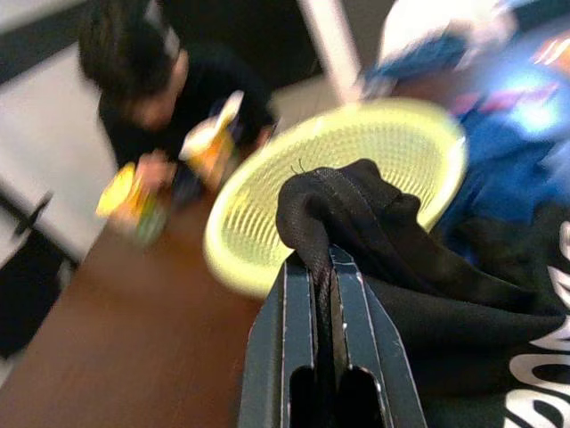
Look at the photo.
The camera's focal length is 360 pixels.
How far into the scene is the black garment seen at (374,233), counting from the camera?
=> 11.8 centimetres.
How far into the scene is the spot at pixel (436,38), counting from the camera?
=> 83.8 centimetres.
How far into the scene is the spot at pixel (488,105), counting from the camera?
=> 44.8 centimetres.
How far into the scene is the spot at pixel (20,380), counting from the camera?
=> 58.0 centimetres.
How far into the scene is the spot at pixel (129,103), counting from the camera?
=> 73.0 centimetres.
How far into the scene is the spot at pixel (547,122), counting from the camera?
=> 37.9 centimetres.
